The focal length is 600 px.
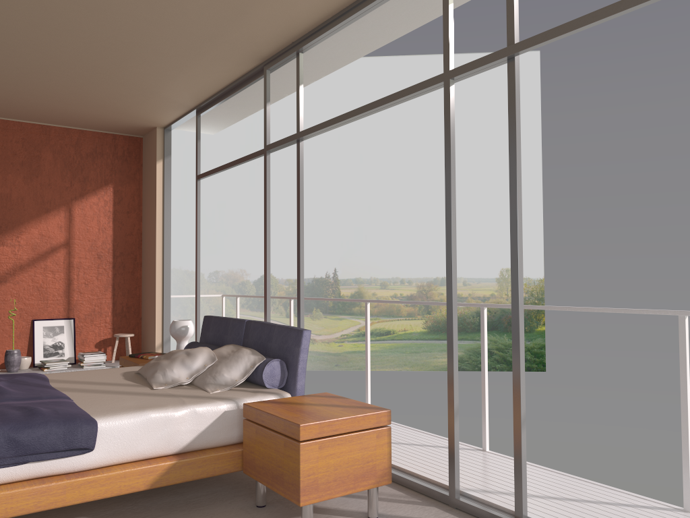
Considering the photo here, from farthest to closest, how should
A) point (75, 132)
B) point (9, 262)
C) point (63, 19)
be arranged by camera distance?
1. point (75, 132)
2. point (9, 262)
3. point (63, 19)

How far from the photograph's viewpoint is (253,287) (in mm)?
24362

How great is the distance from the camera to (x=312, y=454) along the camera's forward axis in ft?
9.45

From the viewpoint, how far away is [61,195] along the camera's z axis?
23.8 ft

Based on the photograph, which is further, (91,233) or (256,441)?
(91,233)

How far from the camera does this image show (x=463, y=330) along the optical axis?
2363 cm

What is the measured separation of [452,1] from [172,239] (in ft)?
74.5

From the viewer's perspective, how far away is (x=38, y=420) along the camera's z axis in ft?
9.43

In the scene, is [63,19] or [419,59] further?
[419,59]

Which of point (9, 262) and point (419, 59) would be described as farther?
point (419, 59)

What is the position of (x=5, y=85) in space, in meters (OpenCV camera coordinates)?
(-3.30, -1.68, 5.80)

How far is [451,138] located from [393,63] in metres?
22.2

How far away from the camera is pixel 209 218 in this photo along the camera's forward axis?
24616mm

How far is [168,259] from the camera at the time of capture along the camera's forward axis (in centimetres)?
735

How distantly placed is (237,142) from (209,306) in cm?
684

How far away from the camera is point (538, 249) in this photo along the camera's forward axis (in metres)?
23.5

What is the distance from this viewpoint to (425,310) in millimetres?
23776

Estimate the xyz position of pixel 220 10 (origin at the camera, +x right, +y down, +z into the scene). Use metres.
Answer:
(-0.88, -1.75, 4.21)

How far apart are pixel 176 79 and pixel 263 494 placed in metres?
3.97

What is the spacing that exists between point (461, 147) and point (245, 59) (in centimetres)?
1974

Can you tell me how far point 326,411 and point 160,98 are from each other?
437cm

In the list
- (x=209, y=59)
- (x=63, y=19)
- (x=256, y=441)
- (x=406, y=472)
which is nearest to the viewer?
(x=256, y=441)

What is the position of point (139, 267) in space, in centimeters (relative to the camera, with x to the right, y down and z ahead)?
(-267, 11, 774)
